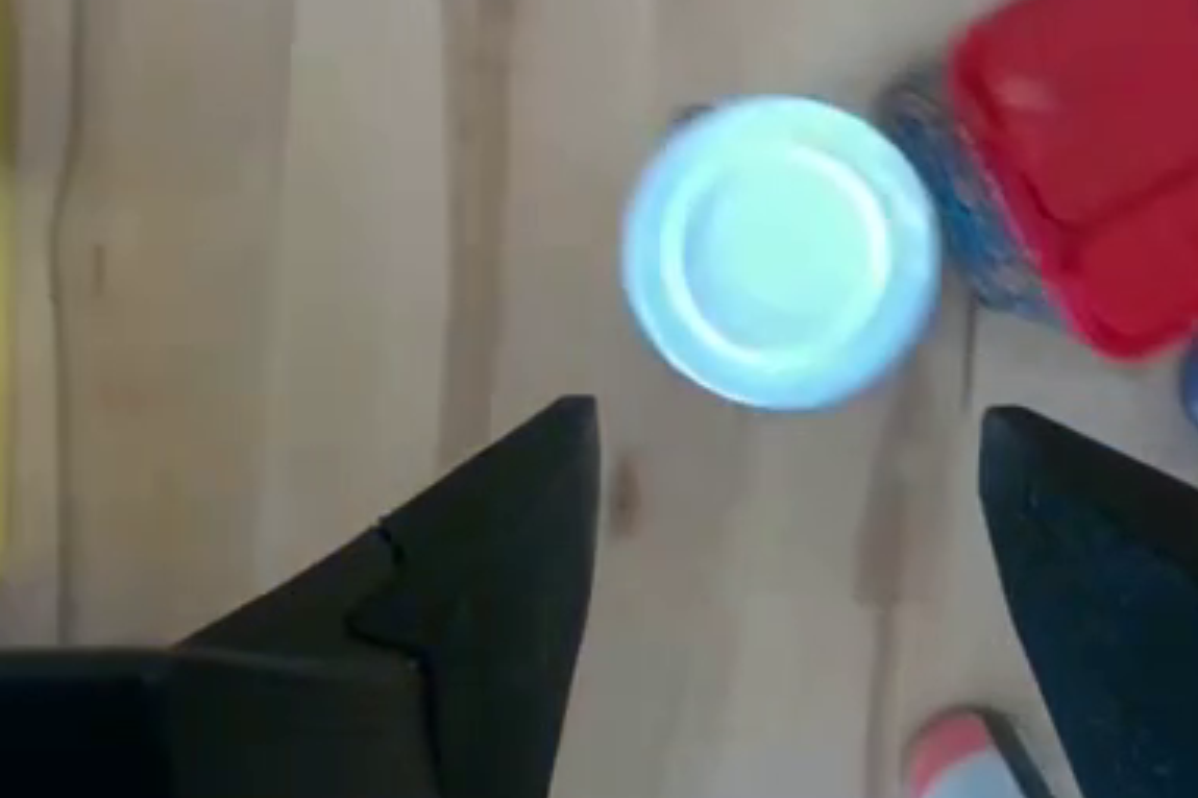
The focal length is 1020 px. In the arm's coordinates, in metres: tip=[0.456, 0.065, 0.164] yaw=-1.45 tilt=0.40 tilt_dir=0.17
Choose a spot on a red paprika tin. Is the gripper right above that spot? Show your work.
Red paprika tin: at (1133, 142)
Going straight down, the gripper lands at: (777, 412)
Offset right in the picture ~ 0.061 m
Offset up in the picture ~ 0.042 m
Picture right, in the arm's axes = (cos(yaw), sin(yaw)) = (cos(-1.45), sin(-1.45)) = (0.121, -0.993)
Picture up, in the arm's axes = (-sin(yaw), cos(yaw)) = (0.993, 0.121)
Move = offset right * picture right + offset up * picture up = 0.061 * (0.121, -0.993) + 0.042 * (0.993, 0.121) = (0.049, -0.055) m
New position = tip + move = (0.456, 0.065) + (0.049, -0.055) = (0.505, 0.010) m
Length of the move = sqrt(0.049**2 + (-0.055)**2) = 0.074 m
Lined up (within 0.02 m)? 0.074 >= 0.02, so no
